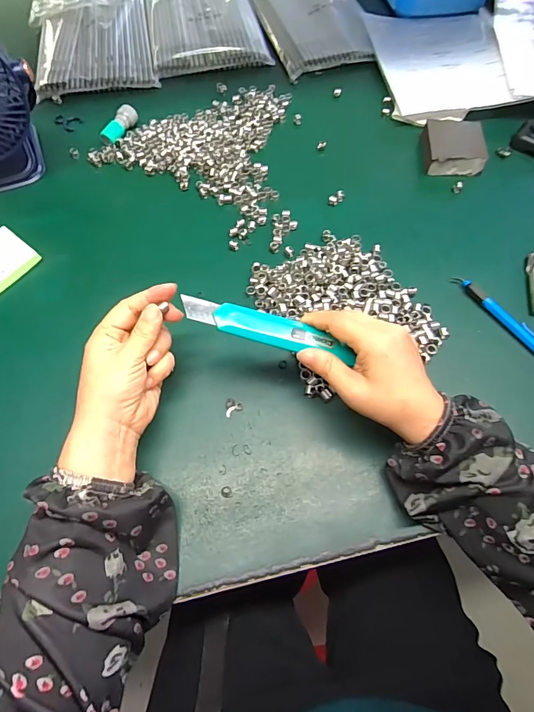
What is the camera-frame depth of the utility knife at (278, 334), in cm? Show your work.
Edges: (183, 306), (354, 353)
Actual size across the line of sight ≈ 14.1 cm
Size in the image = sqrt((354 - 183)^2 + (353 - 306)^2) = 177 px
Focal length ≈ 400 px
Depth = focal length * actual size / size in the image = 400 * 14.1 / 177 = 31.9 cm
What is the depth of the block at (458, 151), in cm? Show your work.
Edges: (421, 149), (487, 149)
Actual size across the line of sight ≈ 8.6 cm
Size in the image = 487 - 421 = 66 px
Depth = focal length * actual size / size in the image = 400 * 8.6 / 66 = 52.1 cm
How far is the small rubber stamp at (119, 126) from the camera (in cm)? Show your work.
Edges: (133, 107), (107, 141)
Actual size across the line of sight ≈ 5.8 cm
Size in the image = sqrt((133 - 107)^2 + (141 - 107)^2) = 43 px
Depth = focal length * actual size / size in the image = 400 * 5.8 / 43 = 54.0 cm
